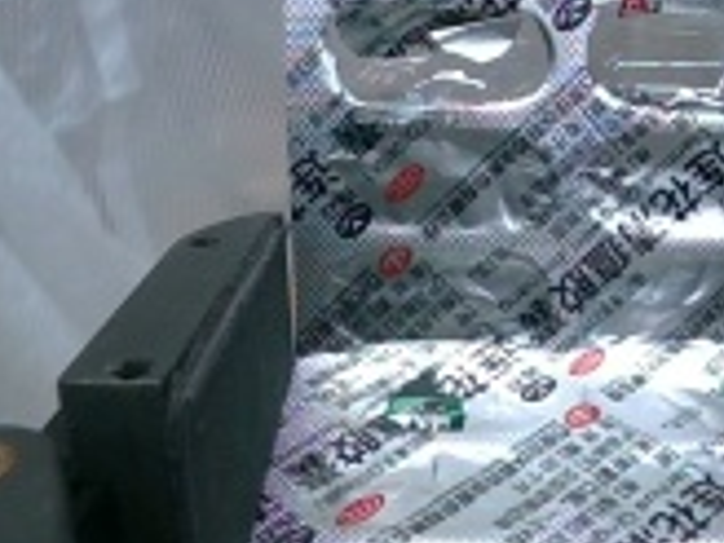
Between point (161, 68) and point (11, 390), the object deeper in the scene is point (161, 68).
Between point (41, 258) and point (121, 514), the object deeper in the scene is point (41, 258).
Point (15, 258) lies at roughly 0.245 m from the camera.
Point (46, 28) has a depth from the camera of 0.256 m.
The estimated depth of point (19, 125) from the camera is 0.249 m.
